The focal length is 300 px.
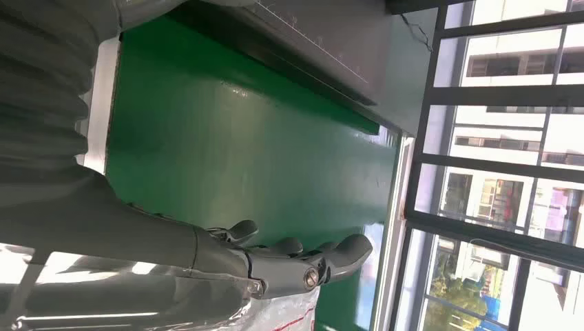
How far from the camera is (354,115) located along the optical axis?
1.996 feet

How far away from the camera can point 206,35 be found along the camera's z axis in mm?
316
